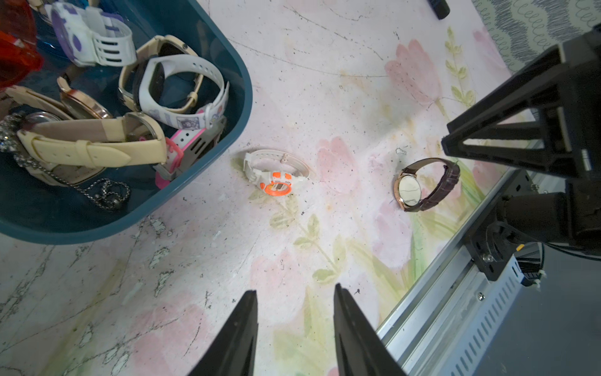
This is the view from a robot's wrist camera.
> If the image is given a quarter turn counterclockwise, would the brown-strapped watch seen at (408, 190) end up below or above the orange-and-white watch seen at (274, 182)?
above
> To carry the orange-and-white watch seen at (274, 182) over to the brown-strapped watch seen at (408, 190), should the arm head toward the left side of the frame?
no
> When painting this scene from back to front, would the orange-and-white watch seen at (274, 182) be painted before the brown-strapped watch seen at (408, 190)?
no
